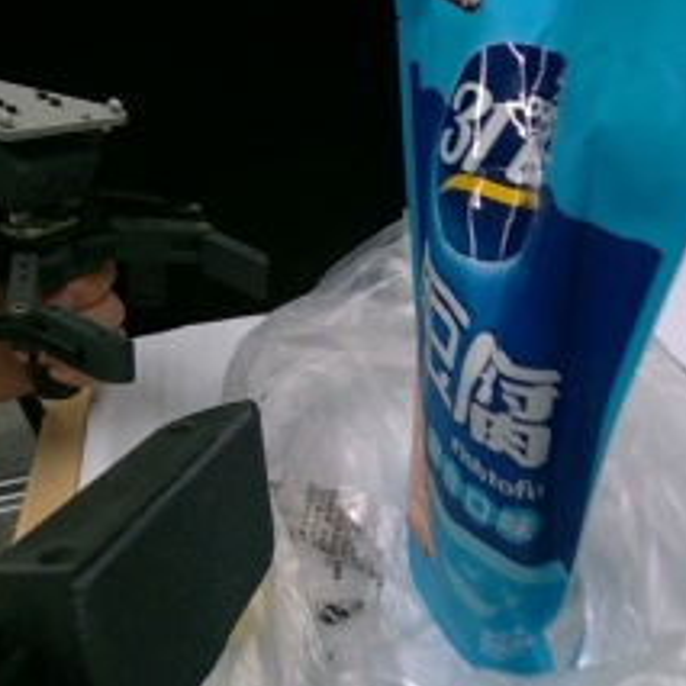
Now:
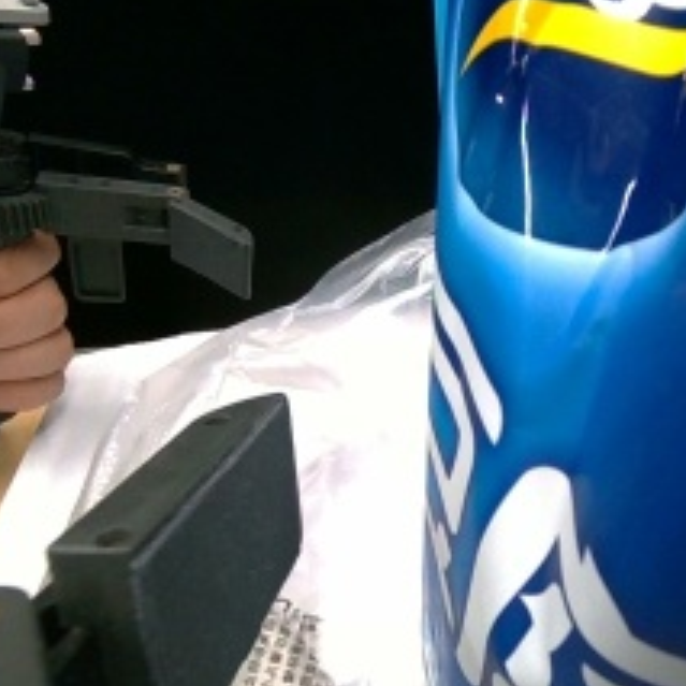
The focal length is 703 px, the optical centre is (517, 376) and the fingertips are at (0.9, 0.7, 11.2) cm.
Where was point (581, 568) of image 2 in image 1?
[499, 356]
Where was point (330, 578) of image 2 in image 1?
[344, 463]
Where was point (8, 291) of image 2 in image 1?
[91, 301]
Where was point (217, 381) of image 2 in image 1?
[273, 342]
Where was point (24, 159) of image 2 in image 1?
[98, 209]
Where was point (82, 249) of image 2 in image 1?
[135, 269]
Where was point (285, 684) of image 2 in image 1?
[326, 523]
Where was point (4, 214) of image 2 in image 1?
[95, 250]
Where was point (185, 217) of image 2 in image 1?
[216, 245]
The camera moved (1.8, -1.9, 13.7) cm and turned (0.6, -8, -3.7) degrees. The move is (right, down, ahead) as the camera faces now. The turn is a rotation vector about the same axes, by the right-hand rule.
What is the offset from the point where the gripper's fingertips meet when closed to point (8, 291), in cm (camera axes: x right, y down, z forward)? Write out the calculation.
Match in image 1: (91, 301)
Lens distortion: small
Corrected for the turn = (91, 301) rotated by (-0.6, 8, 3.7) degrees = (221, 291)
Parallax in x = 221 - 8 = 213 px
Pixels from centre = 221 - 517 = -296 px
Depth = (focal length * move right - pixels from centre * move ahead) / parallax = (703 * 1.8 - (-296) * 13.7) / 213 = (1265.4 - (-4055.2)) / 213 = 5320.6 / 213 = 25.0 cm
Right of the camera ≈ -18.3 cm
Down from the camera ≈ -3.0 cm
Offset = (right, down, depth) - fingertips = (-18.3, -3.0, 25.0) - (0.9, 0.7, 11.2) = (-19.2, -3.7, 13.8) cm
Would closing now pinch that exact spot? no
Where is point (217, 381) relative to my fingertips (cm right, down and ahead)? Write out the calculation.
Match in image 1: (273, 342)
Lens distortion: small
Corrected for the turn = (273, 342) rotated by (-0.6, 8, 3.7) degrees = (381, 339)
Parallax in x = 381 - 217 = 164 px
Pixels from centre = 381 - 517 = -136 px
Depth = (focal length * move right - pixels from centre * move ahead) / parallax = (703 * 1.8 - (-136) * 13.7) / 164 = (1265.4 - (-1863.2)) / 164 = 3128.6 / 164 = 19.1 cm
Right of the camera = (x - centre x) * depth / focal length = (217 - 517) * 19.1 / 703 = -8.2 cm
Down from the camera = (y - centre y) * depth / focal length = (381 - 376) * 19.1 / 703 = 0.1 cm
Offset = (right, down, depth) - fingertips = (-8.2, 0.1, 19.1) - (0.9, 0.7, 11.2) = (-9.1, -0.6, 7.9) cm
Would closing now pinch that exact spot? no
